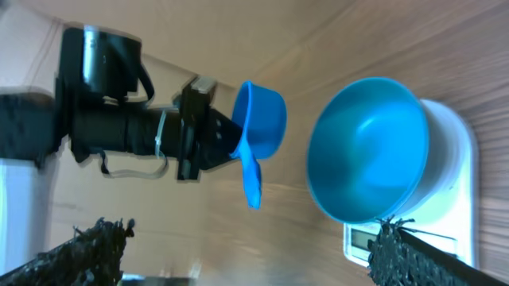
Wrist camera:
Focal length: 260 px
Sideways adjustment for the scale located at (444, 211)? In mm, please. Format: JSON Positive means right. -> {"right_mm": 197}
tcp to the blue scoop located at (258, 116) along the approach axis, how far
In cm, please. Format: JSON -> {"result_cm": 17.0}
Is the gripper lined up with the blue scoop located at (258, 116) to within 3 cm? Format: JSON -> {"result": true}
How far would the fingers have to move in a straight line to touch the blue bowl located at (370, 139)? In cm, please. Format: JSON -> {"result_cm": 30.3}
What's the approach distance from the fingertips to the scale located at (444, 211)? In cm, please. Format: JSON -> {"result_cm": 14.0}
